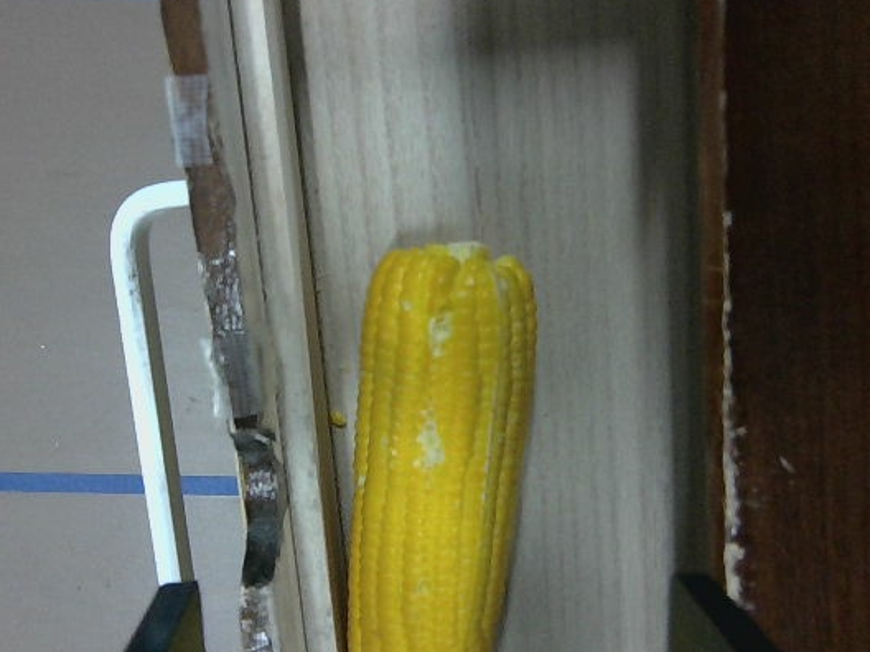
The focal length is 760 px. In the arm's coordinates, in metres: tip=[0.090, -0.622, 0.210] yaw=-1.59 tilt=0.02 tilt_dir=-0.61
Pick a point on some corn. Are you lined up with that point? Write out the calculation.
Corn: at (449, 330)
Where the gripper would land: (413, 505)
Offset right in the picture ≈ 0.010 m
Offset up in the picture ≈ 0.050 m
Picture right, in the arm's axes = (cos(yaw), sin(yaw)) = (cos(-1.59), sin(-1.59)) = (-0.019, -1.000)
Picture up, in the arm's axes = (-sin(yaw), cos(yaw)) = (1.000, -0.019)
Move = offset right · picture right + offset up · picture up = 0.010 · (-0.019, -1.000) + 0.050 · (1.000, -0.019) = (0.050, -0.011) m
Goal = tip + move = (0.090, -0.622) + (0.050, -0.011) = (0.140, -0.633) m
Distance to move = √(0.050² + (-0.011)²) = 0.051 m
Lined up (within 0.02 m)? 0.051 ≥ 0.02, so no
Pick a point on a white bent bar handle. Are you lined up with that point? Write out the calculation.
White bent bar handle: at (129, 234)
Where the gripper would land: (413, 505)
Offset right in the picture ≈ -0.082 m
Offset up in the picture ≈ 0.077 m
Picture right, in the arm's axes = (cos(yaw), sin(yaw)) = (cos(-1.59), sin(-1.59)) = (-0.019, -1.000)
Picture up, in the arm's axes = (-sin(yaw), cos(yaw)) = (1.000, -0.019)
Move = offset right · picture right + offset up · picture up = -0.082 · (-0.019, -1.000) + 0.077 · (1.000, -0.019) = (0.079, 0.081) m
Goal = tip + move = (0.090, -0.622) + (0.079, 0.081) = (0.169, -0.541) m
Distance to move = √(0.079² + 0.081²) = 0.113 m
Lined up (within 0.02 m)? 0.113 ≥ 0.02, so no
